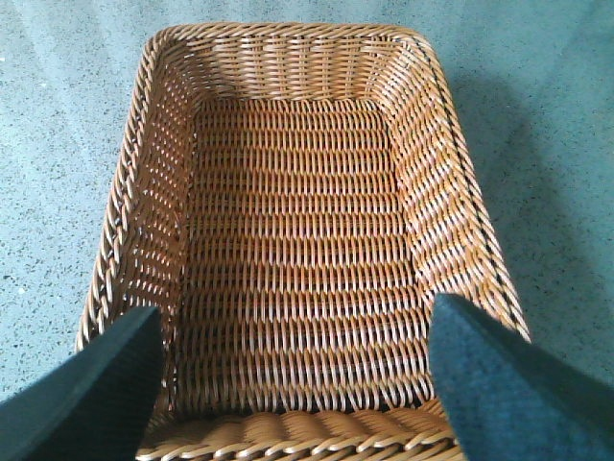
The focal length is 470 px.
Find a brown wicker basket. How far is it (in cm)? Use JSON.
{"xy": [295, 208], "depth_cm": 36.8}
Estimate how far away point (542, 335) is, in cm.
33.1
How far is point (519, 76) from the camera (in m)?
0.49
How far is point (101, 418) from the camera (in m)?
0.08
